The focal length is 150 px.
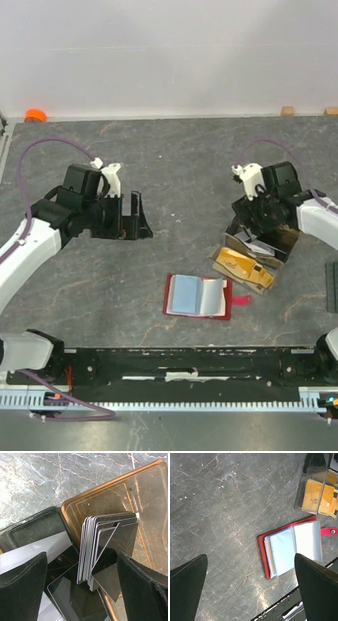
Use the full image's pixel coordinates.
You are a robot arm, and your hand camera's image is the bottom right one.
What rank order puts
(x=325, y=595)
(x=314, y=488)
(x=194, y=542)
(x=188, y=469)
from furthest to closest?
(x=314, y=488), (x=194, y=542), (x=188, y=469), (x=325, y=595)

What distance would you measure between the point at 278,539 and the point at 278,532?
0.044 feet

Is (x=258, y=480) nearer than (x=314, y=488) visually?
Yes

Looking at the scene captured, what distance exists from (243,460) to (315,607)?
0.794ft

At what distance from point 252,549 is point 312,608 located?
0.20 metres

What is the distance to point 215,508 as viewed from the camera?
0.826 ft

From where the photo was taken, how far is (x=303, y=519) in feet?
1.13

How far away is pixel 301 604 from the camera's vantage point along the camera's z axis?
1.351 feet

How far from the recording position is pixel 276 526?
0.32m

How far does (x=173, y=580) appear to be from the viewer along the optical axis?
0.277 ft

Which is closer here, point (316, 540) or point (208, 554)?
point (208, 554)

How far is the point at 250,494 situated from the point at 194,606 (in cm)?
20.9

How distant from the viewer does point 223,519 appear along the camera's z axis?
0.26 m

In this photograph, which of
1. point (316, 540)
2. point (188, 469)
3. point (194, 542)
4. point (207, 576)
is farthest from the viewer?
point (316, 540)

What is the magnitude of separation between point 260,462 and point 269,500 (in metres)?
0.07

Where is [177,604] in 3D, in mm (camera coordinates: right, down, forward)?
(-45, 40, 88)

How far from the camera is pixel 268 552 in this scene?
0.31 metres

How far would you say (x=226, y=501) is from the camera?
0.26 meters

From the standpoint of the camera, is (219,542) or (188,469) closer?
(188,469)

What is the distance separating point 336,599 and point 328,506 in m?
0.32

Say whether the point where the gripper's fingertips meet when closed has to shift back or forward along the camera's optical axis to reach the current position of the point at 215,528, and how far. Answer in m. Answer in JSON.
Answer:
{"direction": "forward", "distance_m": 0.110}

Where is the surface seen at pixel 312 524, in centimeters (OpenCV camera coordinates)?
(13.0, -2.7, 33.4)

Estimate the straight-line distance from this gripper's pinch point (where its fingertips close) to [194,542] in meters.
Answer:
0.14

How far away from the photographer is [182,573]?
0.10 m

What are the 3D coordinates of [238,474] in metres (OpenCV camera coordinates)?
(-0.027, -0.106, 0.257)

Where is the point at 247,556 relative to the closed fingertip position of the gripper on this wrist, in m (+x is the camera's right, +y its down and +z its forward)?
(-0.009, 0.019, 0.151)

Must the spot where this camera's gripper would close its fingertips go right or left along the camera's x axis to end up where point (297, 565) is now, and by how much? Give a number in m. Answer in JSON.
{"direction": "right", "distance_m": 0.043}
